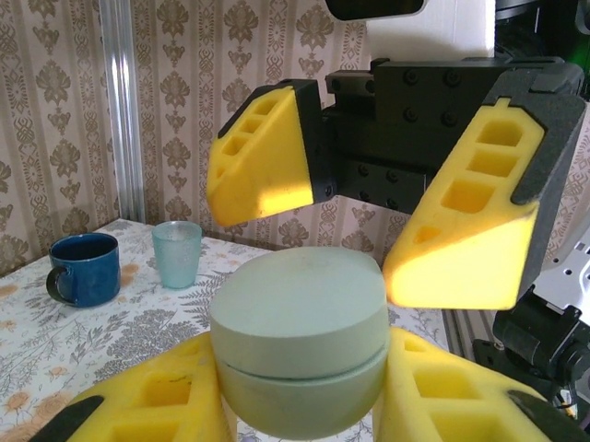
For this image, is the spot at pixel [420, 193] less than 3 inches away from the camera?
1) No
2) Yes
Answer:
1
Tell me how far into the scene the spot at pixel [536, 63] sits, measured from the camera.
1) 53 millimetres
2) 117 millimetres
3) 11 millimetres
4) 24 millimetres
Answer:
2
